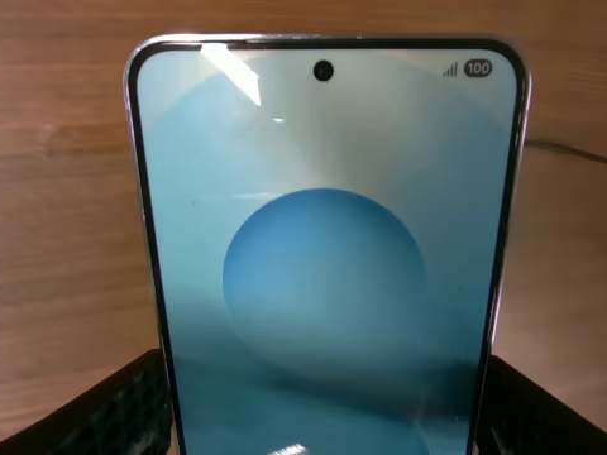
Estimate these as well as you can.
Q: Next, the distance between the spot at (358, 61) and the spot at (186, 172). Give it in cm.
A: 3.7 cm
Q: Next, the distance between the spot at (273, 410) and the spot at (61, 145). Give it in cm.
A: 18.3 cm
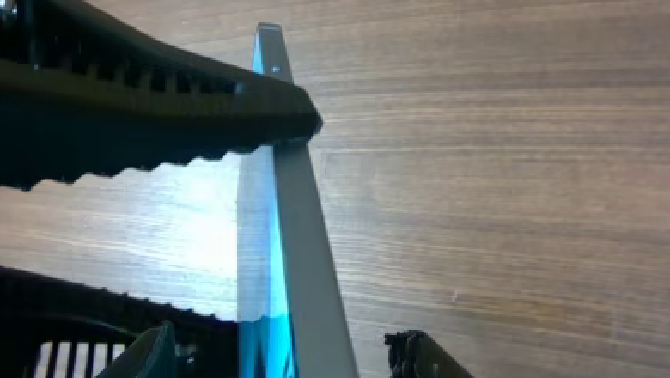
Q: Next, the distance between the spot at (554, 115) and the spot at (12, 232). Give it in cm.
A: 47.2 cm
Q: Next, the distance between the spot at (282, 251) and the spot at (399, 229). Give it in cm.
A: 31.5 cm
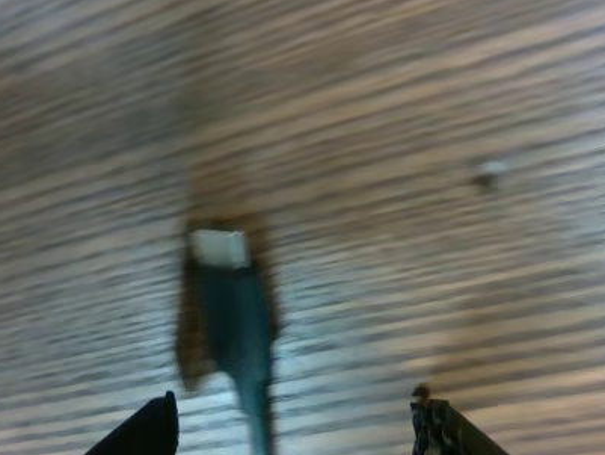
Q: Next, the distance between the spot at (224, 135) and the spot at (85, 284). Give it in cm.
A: 4.1 cm
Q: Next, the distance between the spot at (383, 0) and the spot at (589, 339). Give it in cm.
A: 6.7 cm
